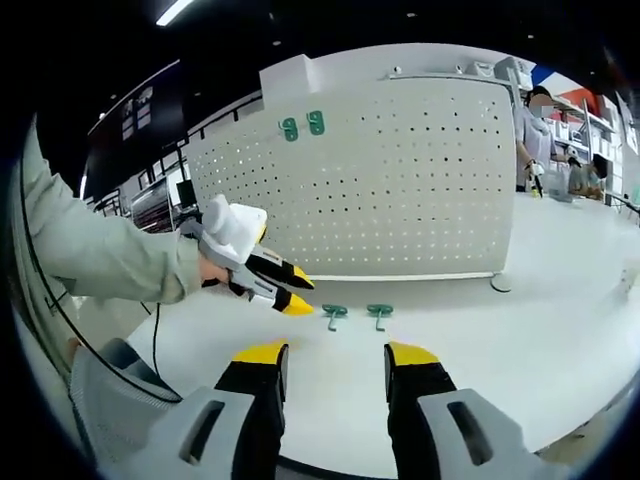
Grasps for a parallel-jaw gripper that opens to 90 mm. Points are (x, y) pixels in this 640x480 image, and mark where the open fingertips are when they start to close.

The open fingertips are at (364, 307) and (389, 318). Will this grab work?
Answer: Yes

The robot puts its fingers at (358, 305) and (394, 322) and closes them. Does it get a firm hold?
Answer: Yes

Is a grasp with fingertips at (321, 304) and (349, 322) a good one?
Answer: No

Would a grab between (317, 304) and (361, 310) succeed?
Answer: No

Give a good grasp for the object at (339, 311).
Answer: [[320, 305], [344, 324]]

